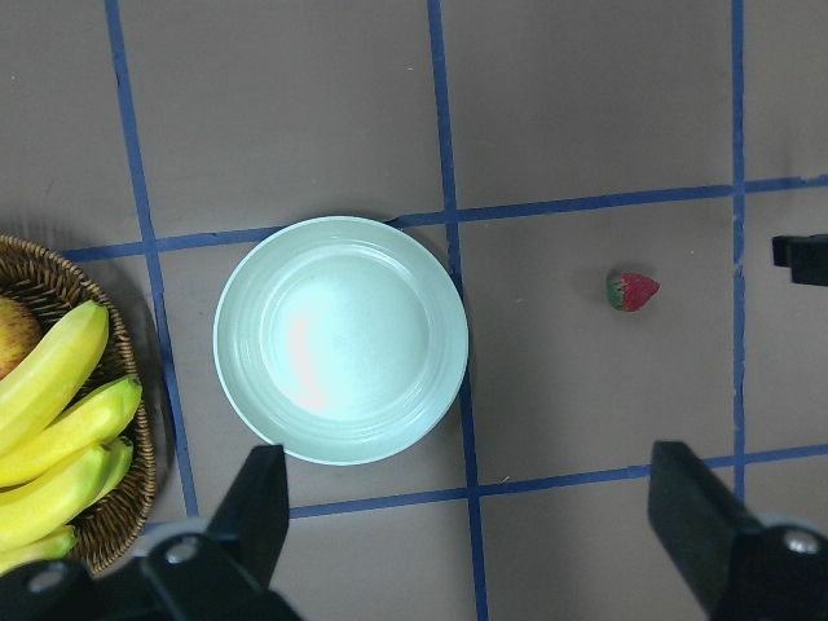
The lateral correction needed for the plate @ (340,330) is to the left.
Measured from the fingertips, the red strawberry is thirty-five centimetres away.
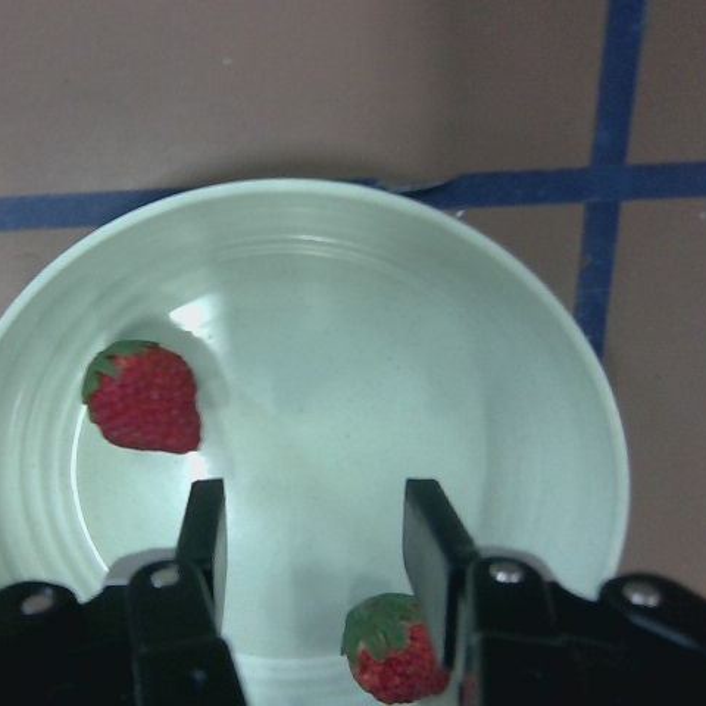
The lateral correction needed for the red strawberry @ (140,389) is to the left.
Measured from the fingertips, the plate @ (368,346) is six centimetres away.
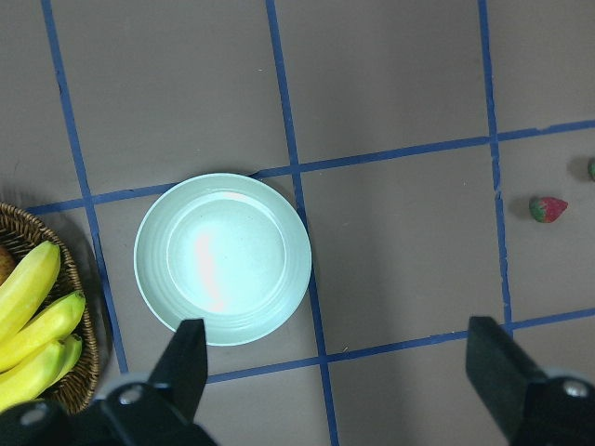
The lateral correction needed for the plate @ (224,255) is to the left.
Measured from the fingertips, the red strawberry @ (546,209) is forty-four centimetres away.
